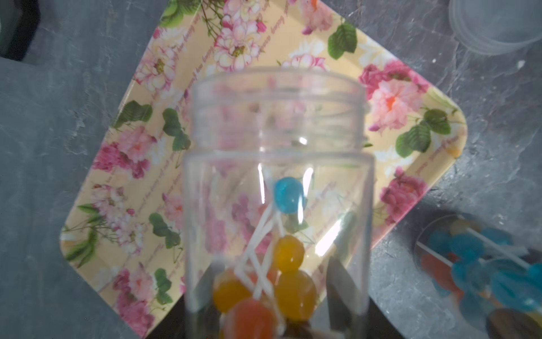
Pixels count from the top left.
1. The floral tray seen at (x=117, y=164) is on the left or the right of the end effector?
left
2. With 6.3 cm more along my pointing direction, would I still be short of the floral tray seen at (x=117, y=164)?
yes
